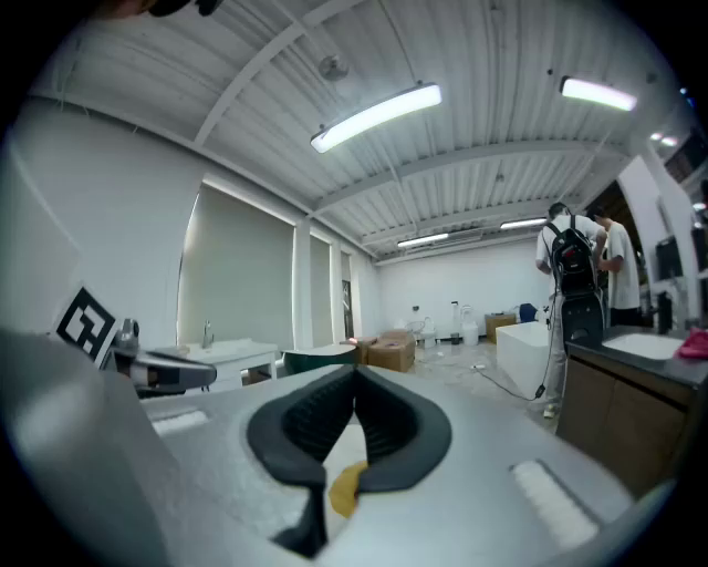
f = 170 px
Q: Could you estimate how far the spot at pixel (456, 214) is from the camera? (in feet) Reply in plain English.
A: Approximately 9.7 feet.
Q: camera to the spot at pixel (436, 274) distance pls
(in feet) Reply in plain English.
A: The camera is 14.3 feet from the spot at pixel (436, 274).
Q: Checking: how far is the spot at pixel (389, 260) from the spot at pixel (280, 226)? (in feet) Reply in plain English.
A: 10.6 feet or so.
